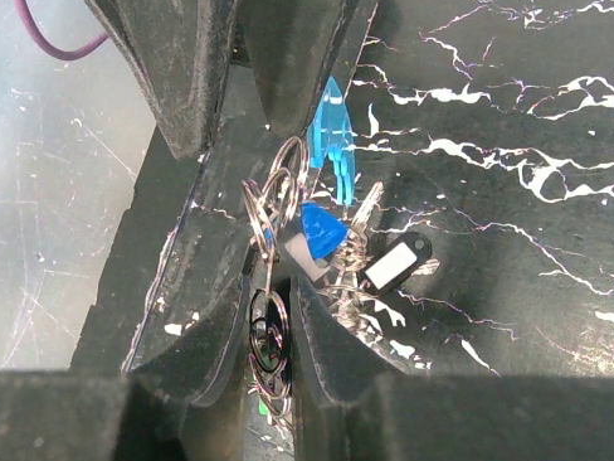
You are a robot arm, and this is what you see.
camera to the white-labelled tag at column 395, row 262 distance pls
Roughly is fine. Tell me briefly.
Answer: Maybe 30 centimeters.
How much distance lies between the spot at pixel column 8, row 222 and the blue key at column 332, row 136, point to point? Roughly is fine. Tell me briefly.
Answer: Somewhere around 38 centimeters.
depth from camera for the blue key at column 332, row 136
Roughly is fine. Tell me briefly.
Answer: Its depth is about 19 centimeters.
